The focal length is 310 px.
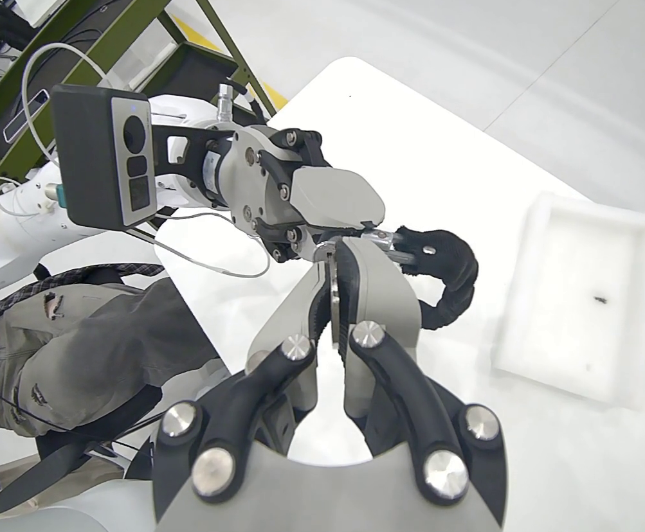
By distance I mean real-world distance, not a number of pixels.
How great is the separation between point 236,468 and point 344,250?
7.6 cm

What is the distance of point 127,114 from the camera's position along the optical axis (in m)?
0.16

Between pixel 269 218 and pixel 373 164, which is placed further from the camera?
pixel 373 164

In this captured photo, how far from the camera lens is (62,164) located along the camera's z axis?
155 mm

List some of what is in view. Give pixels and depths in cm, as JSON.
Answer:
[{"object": "white foam tray", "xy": [591, 207], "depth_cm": 38.5}]

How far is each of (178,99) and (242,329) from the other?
0.37 metres

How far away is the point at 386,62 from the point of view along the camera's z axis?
1357 millimetres

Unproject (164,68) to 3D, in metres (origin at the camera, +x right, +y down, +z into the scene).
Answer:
(-0.558, -0.688, 1.063)

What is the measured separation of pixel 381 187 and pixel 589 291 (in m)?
0.35

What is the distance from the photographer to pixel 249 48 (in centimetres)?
163.8

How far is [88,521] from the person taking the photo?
33.6 cm

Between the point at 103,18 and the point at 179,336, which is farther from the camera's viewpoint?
the point at 103,18

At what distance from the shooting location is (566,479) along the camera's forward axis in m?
0.35

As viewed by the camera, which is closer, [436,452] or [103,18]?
[436,452]

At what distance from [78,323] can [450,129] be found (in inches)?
32.18

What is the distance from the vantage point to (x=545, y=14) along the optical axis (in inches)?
46.92

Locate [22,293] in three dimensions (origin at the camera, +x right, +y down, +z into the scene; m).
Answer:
(-0.749, 0.070, 0.766)

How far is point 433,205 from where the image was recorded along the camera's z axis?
50.0 centimetres
